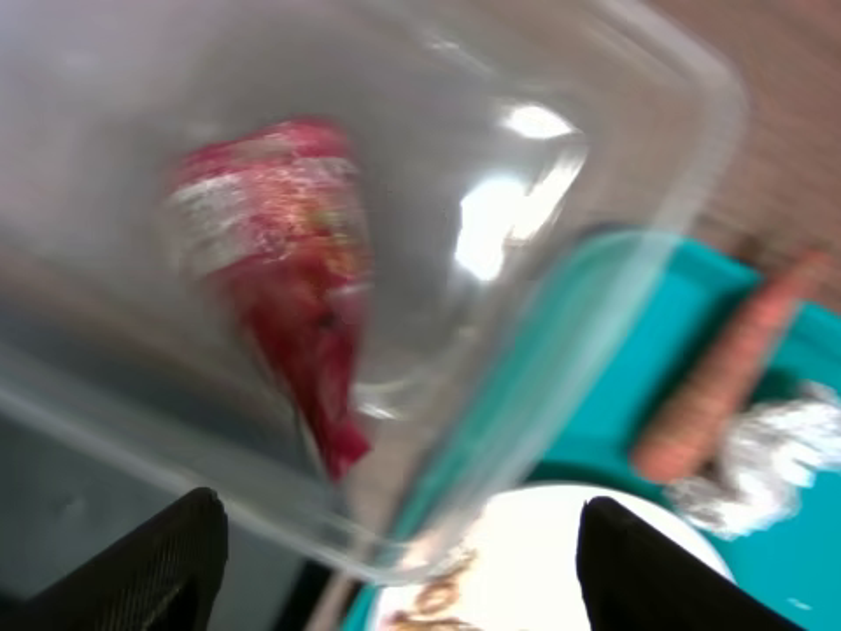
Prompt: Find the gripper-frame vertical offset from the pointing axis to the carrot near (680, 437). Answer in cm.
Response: The gripper should go 8.7 cm down.

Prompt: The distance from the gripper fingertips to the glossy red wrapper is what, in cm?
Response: Roughly 14.1 cm.

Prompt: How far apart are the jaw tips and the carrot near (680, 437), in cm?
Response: I estimate 20.1 cm.

